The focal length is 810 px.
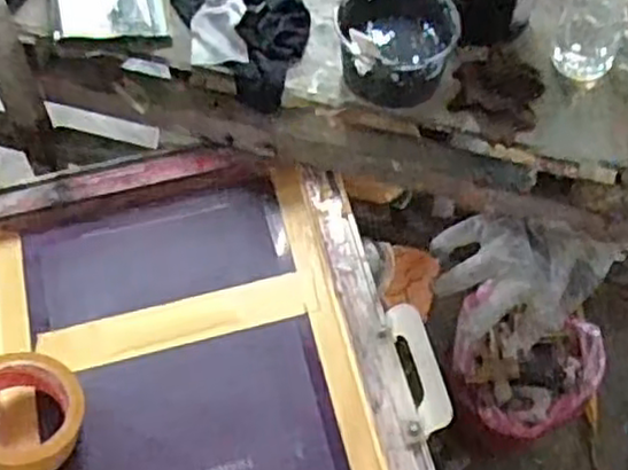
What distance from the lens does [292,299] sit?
784 mm

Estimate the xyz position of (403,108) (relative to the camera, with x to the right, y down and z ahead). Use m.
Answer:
(0.085, -0.119, 0.759)

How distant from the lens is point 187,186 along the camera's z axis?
0.833 meters

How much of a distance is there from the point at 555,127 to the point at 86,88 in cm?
45.1

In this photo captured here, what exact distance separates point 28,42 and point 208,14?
0.562 feet

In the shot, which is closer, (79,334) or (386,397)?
(386,397)

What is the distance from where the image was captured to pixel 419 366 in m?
0.692

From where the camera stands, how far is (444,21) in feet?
2.444

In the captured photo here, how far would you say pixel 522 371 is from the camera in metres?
1.189

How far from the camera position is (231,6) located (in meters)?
0.789

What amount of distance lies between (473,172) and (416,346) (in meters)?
0.181

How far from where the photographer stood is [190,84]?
0.789 m

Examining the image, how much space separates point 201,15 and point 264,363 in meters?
0.339

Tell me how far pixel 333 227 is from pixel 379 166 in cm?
7.5

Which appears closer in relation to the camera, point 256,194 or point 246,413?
point 246,413

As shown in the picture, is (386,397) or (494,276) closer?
(386,397)

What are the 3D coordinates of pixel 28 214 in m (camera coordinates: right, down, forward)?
(-0.276, -0.019, 0.807)

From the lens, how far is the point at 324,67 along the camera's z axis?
30.49 inches

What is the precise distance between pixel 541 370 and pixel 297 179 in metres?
0.572

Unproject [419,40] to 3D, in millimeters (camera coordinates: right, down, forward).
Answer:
(99, -181, 753)

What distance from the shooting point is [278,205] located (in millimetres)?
819
